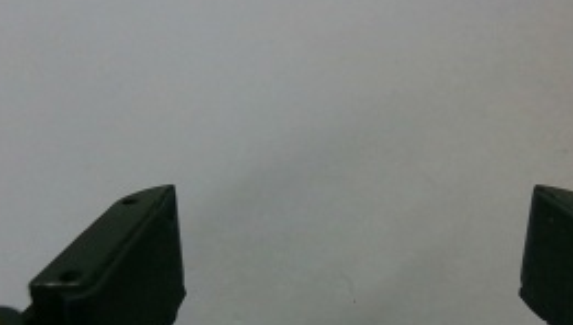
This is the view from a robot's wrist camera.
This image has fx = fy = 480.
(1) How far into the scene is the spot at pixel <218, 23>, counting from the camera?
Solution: roughly 9.8 in
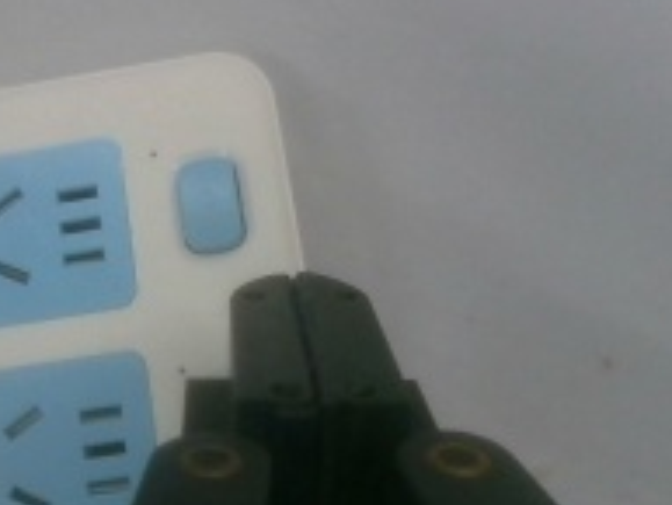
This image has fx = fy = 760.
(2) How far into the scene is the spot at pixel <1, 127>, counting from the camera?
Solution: roughly 5.6 in
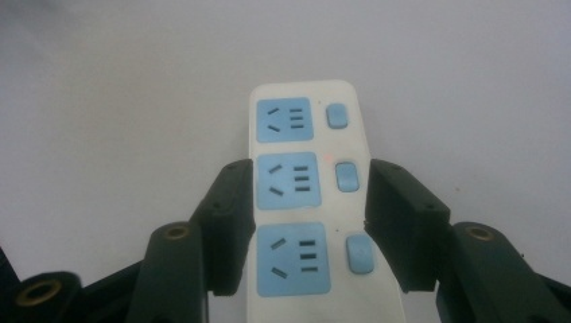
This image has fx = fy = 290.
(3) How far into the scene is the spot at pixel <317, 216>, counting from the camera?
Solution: roughly 5.9 in
